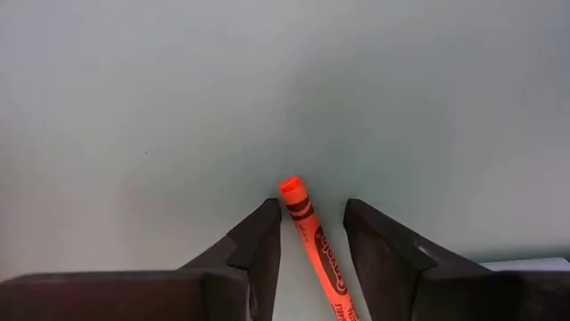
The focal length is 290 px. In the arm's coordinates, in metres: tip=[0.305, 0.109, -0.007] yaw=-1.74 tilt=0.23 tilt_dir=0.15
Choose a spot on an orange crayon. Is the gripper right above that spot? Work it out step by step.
Orange crayon: at (294, 192)
Where the gripper would land: (314, 213)
Offset right in the image ≈ -0.006 m
Offset up in the image ≈ 0.012 m
Image right, in the arm's axes = (cos(yaw), sin(yaw)) = (cos(-1.74), sin(-1.74)) = (-0.168, -0.986)
Image up, in the arm's axes = (-sin(yaw), cos(yaw)) = (0.986, -0.168)
Move = offset right × image right + offset up × image up = -0.006 × (-0.168, -0.986) + 0.012 × (0.986, -0.168) = (0.013, 0.004) m
Goal = tip + move = (0.305, 0.109) + (0.013, 0.004) = (0.318, 0.113) m
Distance to move = √(0.013² + 0.004²) = 0.014 m
Lined up (within 0.02 m)? 0.014 < 0.02, so yes
